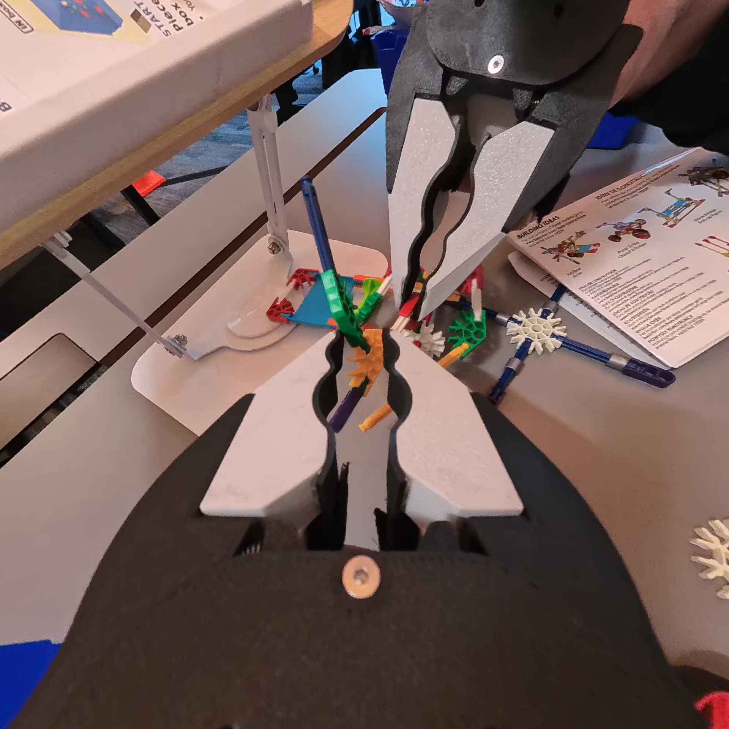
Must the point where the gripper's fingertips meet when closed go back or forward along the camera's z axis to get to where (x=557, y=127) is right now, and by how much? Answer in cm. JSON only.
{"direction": "back", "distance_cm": 2.8}

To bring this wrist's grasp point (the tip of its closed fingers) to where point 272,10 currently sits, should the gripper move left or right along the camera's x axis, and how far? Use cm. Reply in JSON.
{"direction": "left", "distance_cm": 4.3}

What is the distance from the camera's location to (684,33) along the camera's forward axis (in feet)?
0.490

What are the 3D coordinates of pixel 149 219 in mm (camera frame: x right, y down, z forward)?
(-1141, -769, 1620)

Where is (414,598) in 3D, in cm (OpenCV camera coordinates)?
(0.8, 3.6, 4.7)

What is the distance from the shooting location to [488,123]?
149 millimetres

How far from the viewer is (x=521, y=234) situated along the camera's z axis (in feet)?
0.825

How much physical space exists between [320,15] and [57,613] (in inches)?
15.51

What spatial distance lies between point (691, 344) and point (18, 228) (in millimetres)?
334

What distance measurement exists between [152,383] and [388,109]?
27.0 centimetres

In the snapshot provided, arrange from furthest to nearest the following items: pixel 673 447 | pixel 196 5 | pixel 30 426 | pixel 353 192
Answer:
1. pixel 353 192
2. pixel 30 426
3. pixel 673 447
4. pixel 196 5

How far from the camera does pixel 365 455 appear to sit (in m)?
0.202

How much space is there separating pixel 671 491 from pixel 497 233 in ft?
0.533

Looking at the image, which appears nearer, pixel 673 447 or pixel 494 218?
pixel 494 218

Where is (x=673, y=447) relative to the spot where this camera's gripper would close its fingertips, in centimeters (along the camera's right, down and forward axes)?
(17.3, 6.2, 1.9)

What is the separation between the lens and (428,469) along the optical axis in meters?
0.071

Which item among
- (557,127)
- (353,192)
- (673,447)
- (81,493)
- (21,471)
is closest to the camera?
(557,127)

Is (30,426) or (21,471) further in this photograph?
(30,426)

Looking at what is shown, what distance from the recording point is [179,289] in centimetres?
34.0

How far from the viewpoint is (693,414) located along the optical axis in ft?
0.582

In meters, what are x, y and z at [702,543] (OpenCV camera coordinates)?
(0.160, 0.085, 0.144)

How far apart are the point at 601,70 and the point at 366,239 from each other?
0.744 feet

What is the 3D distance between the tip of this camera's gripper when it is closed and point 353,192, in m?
0.295

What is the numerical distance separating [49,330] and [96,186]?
0.330 meters

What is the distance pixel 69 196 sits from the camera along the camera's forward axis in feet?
0.404

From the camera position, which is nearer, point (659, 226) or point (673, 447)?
point (673, 447)

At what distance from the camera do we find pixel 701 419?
0.175 meters
